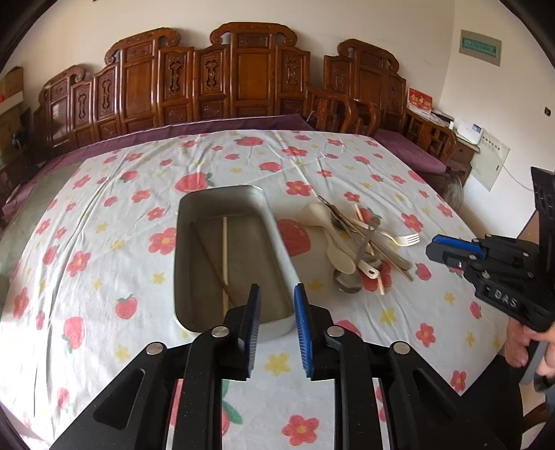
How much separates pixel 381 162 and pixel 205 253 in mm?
559

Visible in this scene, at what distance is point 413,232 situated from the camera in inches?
14.05

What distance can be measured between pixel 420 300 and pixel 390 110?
1561 millimetres

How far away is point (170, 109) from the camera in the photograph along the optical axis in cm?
103.7

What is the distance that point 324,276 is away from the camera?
0.27m

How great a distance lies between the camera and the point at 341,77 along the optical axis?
45.22 inches

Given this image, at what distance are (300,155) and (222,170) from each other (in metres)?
0.21

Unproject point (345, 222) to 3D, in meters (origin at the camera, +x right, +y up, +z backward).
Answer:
(0.112, 0.004, -0.343)

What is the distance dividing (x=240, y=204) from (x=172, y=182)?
18.9cm

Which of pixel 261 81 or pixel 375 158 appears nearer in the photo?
pixel 375 158

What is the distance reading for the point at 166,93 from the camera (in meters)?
0.98

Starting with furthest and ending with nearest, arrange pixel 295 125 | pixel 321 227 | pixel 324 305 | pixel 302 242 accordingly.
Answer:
pixel 295 125 → pixel 321 227 → pixel 302 242 → pixel 324 305

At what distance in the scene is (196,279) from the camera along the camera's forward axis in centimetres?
25.3

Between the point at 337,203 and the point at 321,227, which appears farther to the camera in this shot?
the point at 337,203

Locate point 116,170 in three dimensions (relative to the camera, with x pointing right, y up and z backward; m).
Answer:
(-0.431, 0.154, -0.451)

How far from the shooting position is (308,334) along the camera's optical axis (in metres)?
0.07

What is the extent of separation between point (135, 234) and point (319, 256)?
290mm

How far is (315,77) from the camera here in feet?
3.82

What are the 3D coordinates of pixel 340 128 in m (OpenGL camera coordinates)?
(0.286, 0.446, -0.898)

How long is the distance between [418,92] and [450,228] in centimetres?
156.4

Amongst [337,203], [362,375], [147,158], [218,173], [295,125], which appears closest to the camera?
[362,375]

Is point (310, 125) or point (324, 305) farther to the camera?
point (310, 125)

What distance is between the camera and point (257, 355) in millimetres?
192
